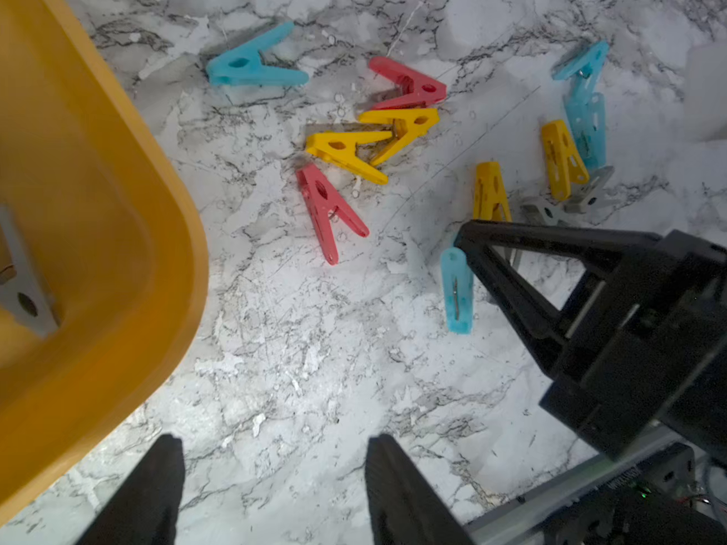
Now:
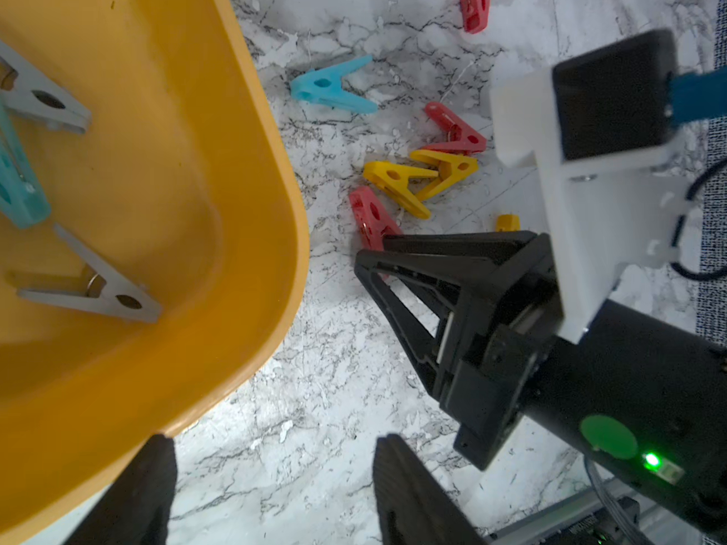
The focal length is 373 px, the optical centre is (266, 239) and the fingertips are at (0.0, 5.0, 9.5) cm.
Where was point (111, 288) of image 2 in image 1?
[13, 308]
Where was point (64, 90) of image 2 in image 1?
out of view
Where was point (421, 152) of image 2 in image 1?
[370, 113]
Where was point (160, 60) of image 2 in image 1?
[54, 78]
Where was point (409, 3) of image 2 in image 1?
out of view
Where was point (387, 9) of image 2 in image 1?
out of view
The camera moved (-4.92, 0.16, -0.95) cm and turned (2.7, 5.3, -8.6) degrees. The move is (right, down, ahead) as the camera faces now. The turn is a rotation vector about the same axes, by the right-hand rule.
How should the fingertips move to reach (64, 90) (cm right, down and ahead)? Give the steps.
Same point in image 1: out of view, so can't triangulate
Estimated depth ≈ 14.6 cm
Right of the camera ≈ -7.9 cm
Down from the camera ≈ -5.5 cm
From the fingertips = (right, down, depth) - fingertips = (-7.9, -5.5, 14.6) - (0.0, 5.0, 9.5) = (-7.9, -10.5, 5.1) cm
Between the fingers? no
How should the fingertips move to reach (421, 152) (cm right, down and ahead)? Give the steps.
Same point in image 1: (370, 113)
Lens distortion: small
With the camera's turn undone = (370, 113) rotated by (-2.7, -5.3, 8.6) degrees = (348, 149)
Parallax in x = 348 - 421 = -73 px
Pixels from centre = 348 - 266 = 82 px
Depth = (focal length * move right - pixels from centre * move ahead) / parallax = (373 * (-4.92) - 82 * (-0.95)) / (-73) = (-1835.16 - (-77.9)) / (-73) = -1757.26 / (-73) = 24.1 cm
Right of the camera ≈ 10.0 cm
Down from the camera ≈ -5.3 cm
From the fingertips = (right, down, depth) - fingertips = (10.0, -5.3, 24.1) - (0.0, 5.0, 9.5) = (10.0, -10.3, 14.6) cm
Between the fingers? no
